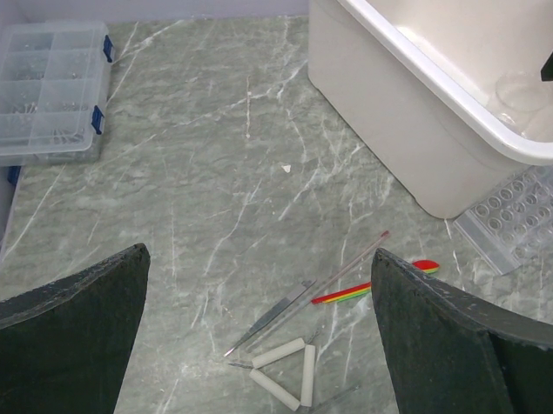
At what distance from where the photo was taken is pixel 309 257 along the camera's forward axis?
416 millimetres

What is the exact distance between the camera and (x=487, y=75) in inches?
19.52

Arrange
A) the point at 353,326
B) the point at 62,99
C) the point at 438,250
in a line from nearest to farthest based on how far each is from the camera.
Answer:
the point at 353,326 → the point at 438,250 → the point at 62,99

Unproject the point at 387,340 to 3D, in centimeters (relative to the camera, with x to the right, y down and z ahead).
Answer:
(3.8, 4.5, 12.6)

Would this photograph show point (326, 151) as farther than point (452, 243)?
Yes

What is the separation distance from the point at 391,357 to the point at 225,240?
12.47 inches

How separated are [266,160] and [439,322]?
39.3 centimetres

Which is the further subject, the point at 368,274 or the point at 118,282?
the point at 368,274

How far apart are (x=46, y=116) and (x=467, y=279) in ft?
1.69

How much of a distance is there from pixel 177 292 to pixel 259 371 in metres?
0.12

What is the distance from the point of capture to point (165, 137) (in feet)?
1.57

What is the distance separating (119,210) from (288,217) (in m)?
0.20

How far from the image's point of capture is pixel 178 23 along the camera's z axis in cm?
56.6

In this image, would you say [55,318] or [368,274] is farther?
[368,274]

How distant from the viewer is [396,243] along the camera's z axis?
42.4cm

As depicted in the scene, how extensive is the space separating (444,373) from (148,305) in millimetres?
360

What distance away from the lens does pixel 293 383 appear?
0.36 m

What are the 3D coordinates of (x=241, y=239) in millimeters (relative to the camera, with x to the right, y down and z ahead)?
(-39, 37, 424)

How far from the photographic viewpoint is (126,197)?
1.458 feet

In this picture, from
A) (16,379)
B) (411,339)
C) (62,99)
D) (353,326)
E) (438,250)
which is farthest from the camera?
(62,99)

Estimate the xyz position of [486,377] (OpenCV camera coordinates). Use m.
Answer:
(0.038, 0.031, 0.068)

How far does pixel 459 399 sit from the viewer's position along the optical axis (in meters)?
0.08

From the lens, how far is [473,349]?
0.07 metres
